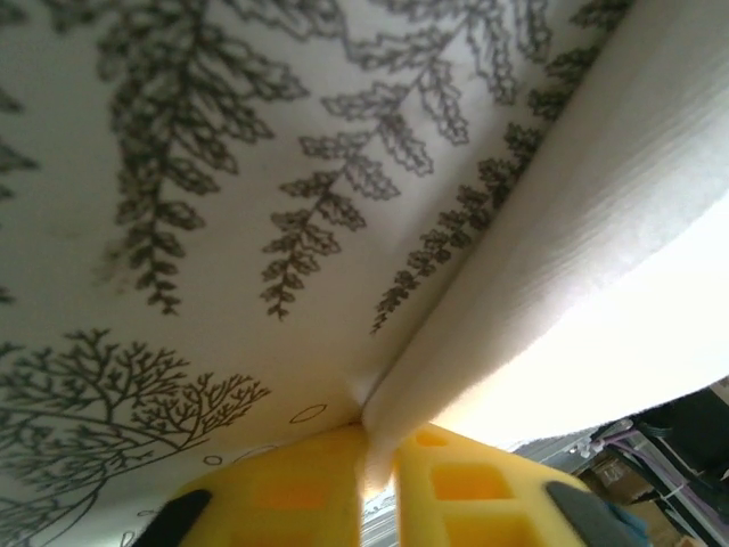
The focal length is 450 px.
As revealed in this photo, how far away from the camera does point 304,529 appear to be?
0.057m

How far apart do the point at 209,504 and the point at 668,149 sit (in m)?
0.070

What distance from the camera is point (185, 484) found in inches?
2.79

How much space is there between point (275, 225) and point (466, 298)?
0.103 ft

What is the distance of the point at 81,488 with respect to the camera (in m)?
0.057

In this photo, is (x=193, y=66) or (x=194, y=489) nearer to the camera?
(x=193, y=66)

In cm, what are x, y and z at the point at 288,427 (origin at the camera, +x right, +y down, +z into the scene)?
(-1.3, 2.6, 7.4)

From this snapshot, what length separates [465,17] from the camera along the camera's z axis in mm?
35

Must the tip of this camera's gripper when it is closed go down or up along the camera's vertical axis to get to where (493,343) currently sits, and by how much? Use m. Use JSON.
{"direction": "up", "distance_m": 0.025}

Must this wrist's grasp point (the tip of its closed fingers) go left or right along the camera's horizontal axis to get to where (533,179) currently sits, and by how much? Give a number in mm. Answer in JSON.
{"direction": "right", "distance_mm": 18}

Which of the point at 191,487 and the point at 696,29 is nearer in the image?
the point at 696,29

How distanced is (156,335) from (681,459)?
1.606 feet

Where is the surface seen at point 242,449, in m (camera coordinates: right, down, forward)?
(-0.021, 0.028, 0.072)

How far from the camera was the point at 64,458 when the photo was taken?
51mm

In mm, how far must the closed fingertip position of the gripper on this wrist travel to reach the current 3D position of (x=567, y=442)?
304

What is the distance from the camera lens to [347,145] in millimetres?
38

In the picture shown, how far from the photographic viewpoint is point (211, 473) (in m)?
0.070

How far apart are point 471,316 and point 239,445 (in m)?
0.042

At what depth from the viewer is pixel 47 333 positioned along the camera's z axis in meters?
0.037

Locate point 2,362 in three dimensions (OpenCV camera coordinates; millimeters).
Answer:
(-31, 7, 37)

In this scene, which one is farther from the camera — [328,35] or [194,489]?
[194,489]

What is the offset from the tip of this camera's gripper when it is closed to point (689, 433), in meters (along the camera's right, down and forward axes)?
(0.283, 0.107, 0.295)

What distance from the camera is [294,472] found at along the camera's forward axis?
0.230 ft

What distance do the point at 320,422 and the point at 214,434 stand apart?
21 millimetres

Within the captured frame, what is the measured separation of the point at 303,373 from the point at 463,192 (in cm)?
3.4
